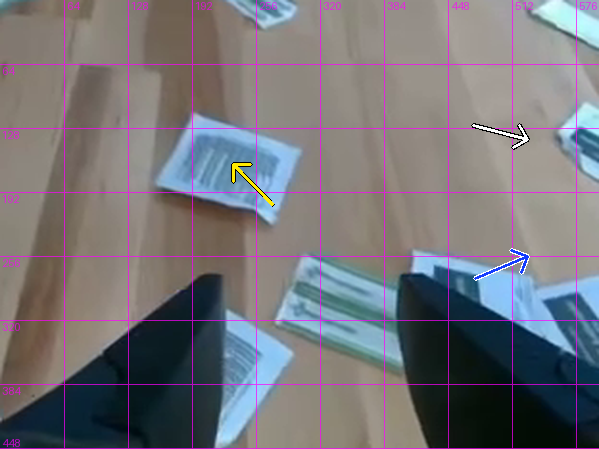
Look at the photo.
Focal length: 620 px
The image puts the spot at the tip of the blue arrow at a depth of 30.0 cm.
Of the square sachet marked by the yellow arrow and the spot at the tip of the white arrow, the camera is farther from the spot at the tip of the white arrow.
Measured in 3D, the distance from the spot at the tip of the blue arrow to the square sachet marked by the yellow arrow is 14.5 cm.
